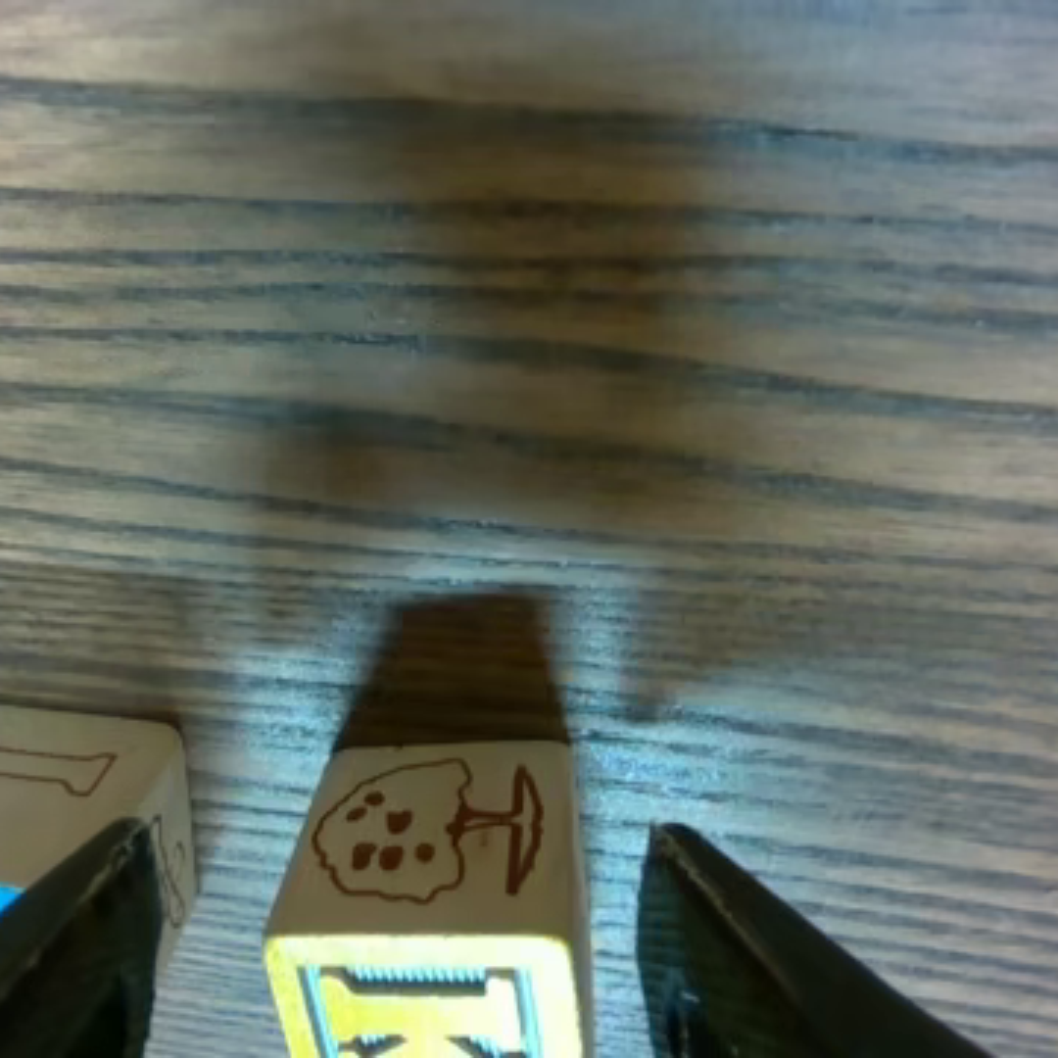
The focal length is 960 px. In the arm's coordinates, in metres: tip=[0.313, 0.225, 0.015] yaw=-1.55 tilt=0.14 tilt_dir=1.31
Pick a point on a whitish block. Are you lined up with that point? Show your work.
Whitish block: pixel (424, 930)
Going straight down, the gripper lands at: (392, 874)
Offset right in the image ≈ 0.004 m
Offset up in the image ≈ 0.000 m
Image right, in the arm's axes = (cos(yaw), sin(yaw)) = (cos(-1.55), sin(-1.55)) = (0.021, -1.000)
Image up, in the arm's axes = (-sin(yaw), cos(yaw)) = (1.000, 0.021)
Move = offset right × image right + offset up × image up = 0.004 × (0.021, -1.000) + 0.000 × (1.000, 0.021) = (0.000, -0.004) m
Target = tip + move = (0.313, 0.225) + (0.000, -0.004) = (0.313, 0.221) m
Length of the move = √(0.000² + (-0.004)²) = 0.004 m
Lined up (within 0.02 m)? 0.004 < 0.02, so yes
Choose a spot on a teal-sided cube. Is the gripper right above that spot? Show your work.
Teal-sided cube: pixel (27, 777)
Going straight down, the gripper lands at: (392, 874)
Offset right in the image ≈ -0.043 m
Offset up in the image ≈ 0.000 m
Image right, in the arm's axes = (cos(yaw), sin(yaw)) = (cos(-1.55), sin(-1.55)) = (0.021, -1.000)
Image up, in the arm's axes = (-sin(yaw), cos(yaw)) = (1.000, 0.021)
Move = offset right × image right + offset up × image up = -0.043 × (0.021, -1.000) + 0.000 × (1.000, 0.021) = (-0.001, 0.043) m
Target = tip + move = (0.313, 0.225) + (-0.001, 0.043) = (0.312, 0.268) m
Length of the move = √((-0.001)² + 0.043²) = 0.043 m
Lined up (within 0.02 m)? 0.043 ≥ 0.02, so no
